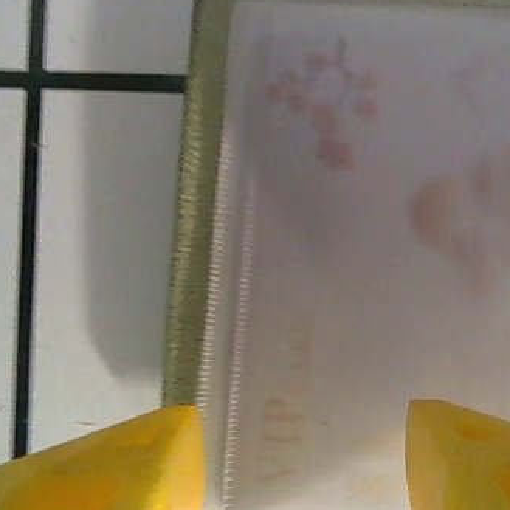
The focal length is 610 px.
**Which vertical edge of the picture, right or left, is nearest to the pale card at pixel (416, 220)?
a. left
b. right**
b. right

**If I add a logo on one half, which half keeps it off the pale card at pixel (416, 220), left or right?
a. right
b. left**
b. left

